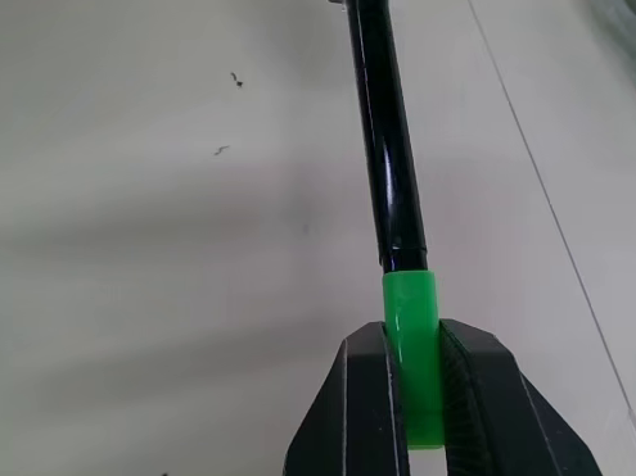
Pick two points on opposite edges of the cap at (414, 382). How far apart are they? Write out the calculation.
True size ~ 3.3 cm
Edges: (409, 271), (418, 448)
Size in the image = sqrt((418 - 409)**2 + (448 - 271)**2) = 177 px
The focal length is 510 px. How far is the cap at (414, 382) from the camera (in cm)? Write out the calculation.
Depth = focal length * true size / size in the image = 510 * 3.3 / 177 = 9.5 cm
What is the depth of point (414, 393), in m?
0.091
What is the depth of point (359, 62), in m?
0.112
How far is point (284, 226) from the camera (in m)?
0.191
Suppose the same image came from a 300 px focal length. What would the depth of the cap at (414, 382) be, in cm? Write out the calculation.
Depth = focal length * true size / size in the image = 300 * 3.3 / 177 = 5.6 cm
